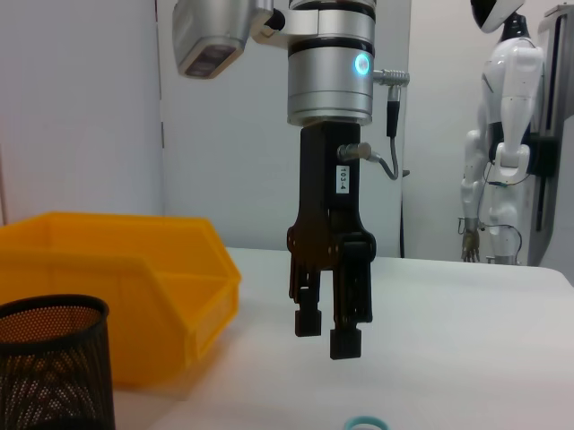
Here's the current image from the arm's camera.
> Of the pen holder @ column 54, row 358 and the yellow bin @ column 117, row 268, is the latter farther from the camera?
yes
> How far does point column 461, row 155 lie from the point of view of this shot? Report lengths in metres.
That's 2.593 m.
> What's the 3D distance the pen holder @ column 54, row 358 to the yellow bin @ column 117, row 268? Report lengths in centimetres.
It comes to 11.8 cm.
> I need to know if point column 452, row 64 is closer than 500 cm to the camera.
yes
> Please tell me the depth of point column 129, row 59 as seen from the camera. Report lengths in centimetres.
It's roughly 79.7 cm from the lens.
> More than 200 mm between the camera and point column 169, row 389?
yes
